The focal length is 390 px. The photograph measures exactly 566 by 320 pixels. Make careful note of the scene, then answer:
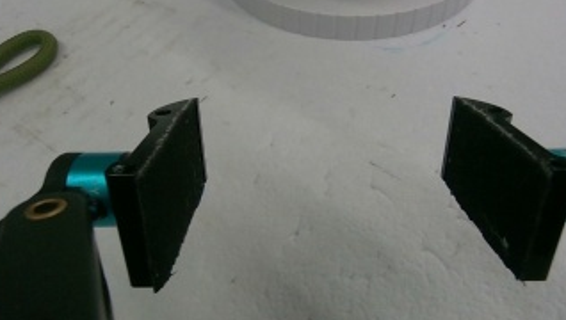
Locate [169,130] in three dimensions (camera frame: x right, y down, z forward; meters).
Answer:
(-0.026, -0.007, 0.089)

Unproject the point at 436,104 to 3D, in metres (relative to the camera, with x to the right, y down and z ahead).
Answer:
(0.070, -0.026, 0.174)

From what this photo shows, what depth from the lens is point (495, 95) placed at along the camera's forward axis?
0.574 feet

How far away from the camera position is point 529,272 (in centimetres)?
8.0

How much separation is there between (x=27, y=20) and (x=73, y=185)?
0.667 ft

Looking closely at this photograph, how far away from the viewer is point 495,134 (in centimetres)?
8.6

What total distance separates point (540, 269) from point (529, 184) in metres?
0.019

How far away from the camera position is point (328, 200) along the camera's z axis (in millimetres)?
151

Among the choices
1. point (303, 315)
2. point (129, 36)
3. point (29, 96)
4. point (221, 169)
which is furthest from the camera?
point (129, 36)

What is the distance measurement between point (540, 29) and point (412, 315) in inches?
6.65

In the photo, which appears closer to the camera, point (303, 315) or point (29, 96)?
point (303, 315)

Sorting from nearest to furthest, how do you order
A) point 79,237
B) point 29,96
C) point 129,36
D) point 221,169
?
point 79,237 < point 221,169 < point 29,96 < point 129,36

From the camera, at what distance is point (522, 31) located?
0.650 feet

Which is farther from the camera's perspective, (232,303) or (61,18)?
(61,18)

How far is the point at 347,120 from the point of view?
0.172 meters

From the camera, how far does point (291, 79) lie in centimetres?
18.8

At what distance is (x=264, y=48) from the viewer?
0.661ft

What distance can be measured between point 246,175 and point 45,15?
17.2 centimetres

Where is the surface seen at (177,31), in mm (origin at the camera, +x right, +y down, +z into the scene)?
(-59, -72, 214)

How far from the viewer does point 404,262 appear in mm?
136

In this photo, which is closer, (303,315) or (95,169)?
(95,169)

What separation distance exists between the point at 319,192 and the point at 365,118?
4.3cm

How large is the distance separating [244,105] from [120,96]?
62 millimetres
